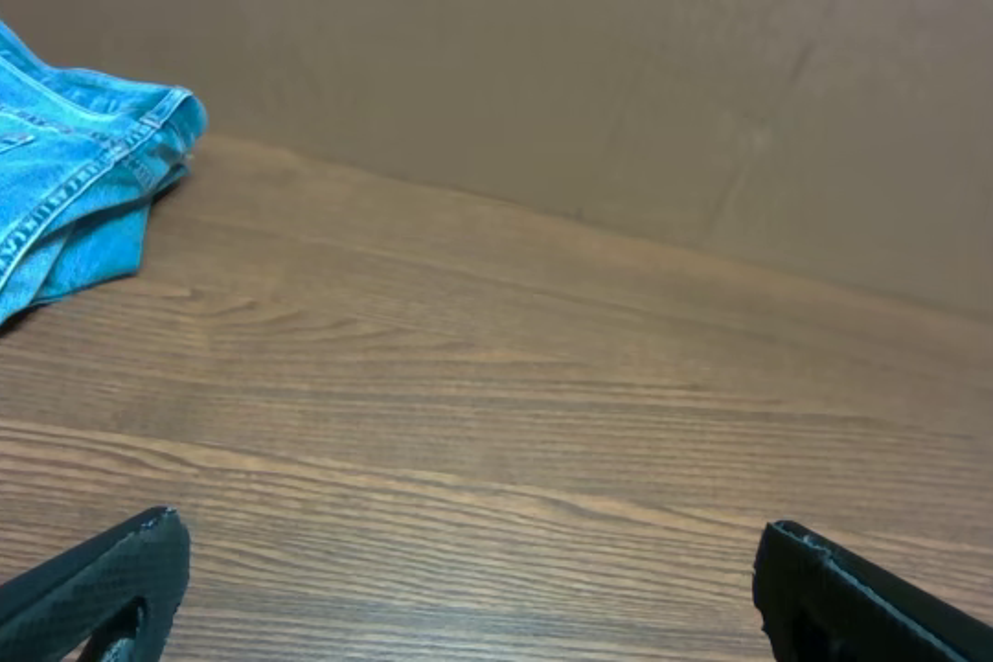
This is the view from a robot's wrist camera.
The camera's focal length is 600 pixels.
**Question:** Say how far the tool tip is from the denim at <39, 149>.
**Answer:** 38.1 centimeters

